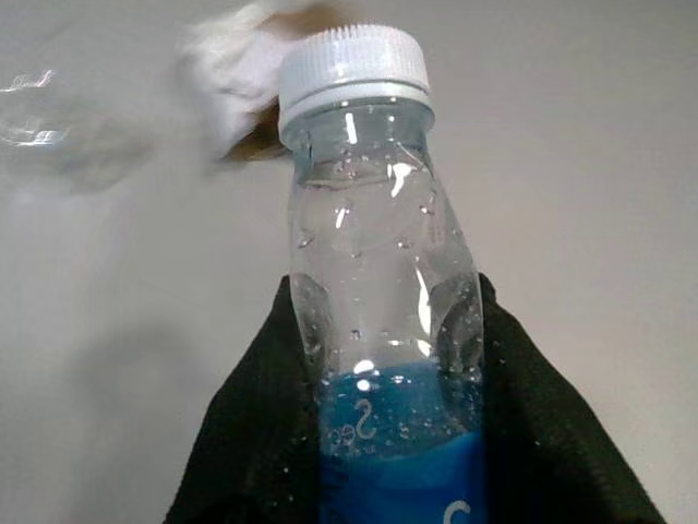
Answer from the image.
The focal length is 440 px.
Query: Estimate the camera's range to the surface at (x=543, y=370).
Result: ~0.066m
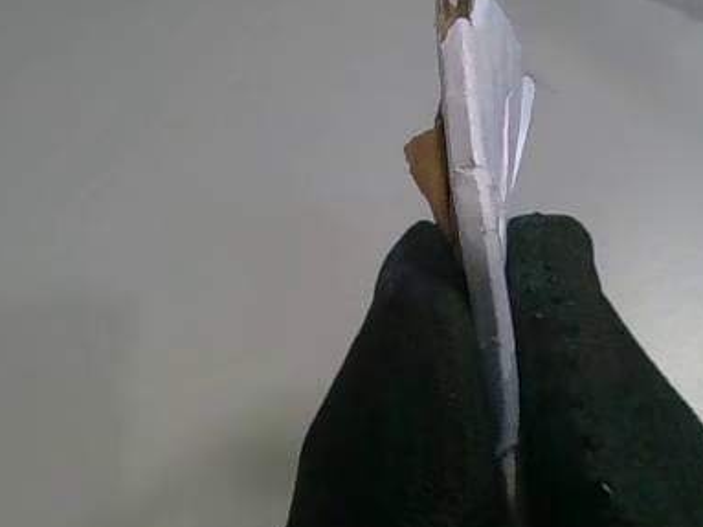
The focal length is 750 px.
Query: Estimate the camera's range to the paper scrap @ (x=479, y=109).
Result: ~0.081m
